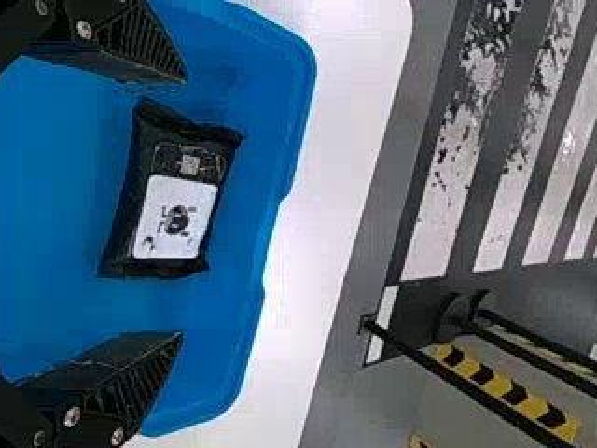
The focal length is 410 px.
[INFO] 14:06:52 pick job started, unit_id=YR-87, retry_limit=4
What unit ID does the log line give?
YR-87
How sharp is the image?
The image is a bit soft and grainy, with little fine detail.
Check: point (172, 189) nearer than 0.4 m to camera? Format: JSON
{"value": true}
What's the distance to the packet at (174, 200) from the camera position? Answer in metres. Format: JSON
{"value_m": 0.32}
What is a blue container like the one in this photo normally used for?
Holding or carrying items
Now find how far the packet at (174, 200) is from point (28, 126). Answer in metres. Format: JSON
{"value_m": 0.10}
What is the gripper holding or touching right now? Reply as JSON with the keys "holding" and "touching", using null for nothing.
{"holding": null, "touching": null}
